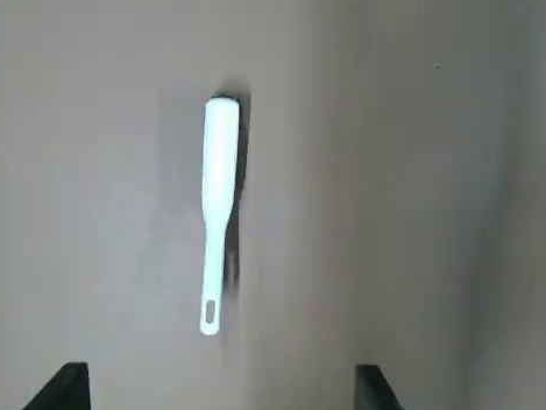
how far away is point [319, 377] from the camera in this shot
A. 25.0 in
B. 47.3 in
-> A.
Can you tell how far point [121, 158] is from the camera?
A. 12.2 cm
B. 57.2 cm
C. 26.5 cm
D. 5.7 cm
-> B.
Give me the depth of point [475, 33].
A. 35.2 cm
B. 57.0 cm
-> B.
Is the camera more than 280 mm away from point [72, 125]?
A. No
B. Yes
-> B.
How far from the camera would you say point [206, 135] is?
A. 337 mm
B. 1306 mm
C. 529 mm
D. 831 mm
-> C.
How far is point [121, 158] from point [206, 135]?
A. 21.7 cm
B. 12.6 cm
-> B.
